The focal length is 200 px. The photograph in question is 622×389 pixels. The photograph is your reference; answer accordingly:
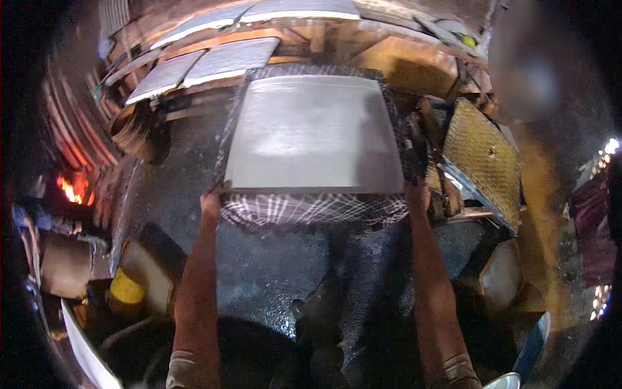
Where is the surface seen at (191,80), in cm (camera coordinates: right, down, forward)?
(-71.1, -65.0, 81.5)

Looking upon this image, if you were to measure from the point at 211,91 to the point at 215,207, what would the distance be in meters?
1.571

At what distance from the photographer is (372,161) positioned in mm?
547

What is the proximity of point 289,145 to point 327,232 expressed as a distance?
0.687 metres

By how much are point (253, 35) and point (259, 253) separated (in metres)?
1.528

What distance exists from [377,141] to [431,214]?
439 millimetres

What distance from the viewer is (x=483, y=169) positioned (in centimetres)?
56.8

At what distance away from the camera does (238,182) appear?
0.532 meters

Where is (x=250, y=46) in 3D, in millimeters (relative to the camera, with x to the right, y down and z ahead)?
(-441, -980, 976)

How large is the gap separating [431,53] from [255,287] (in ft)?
7.028

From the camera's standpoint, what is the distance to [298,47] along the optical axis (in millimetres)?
1077

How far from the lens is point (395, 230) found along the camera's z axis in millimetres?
1163

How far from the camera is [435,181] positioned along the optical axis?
0.680 metres

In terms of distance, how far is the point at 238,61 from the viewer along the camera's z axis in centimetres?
87.1

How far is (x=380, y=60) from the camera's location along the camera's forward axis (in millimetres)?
1205

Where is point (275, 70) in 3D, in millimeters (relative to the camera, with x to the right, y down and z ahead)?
(-167, -492, 657)

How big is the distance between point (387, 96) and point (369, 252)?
880 millimetres

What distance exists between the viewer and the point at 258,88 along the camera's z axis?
2.128 feet
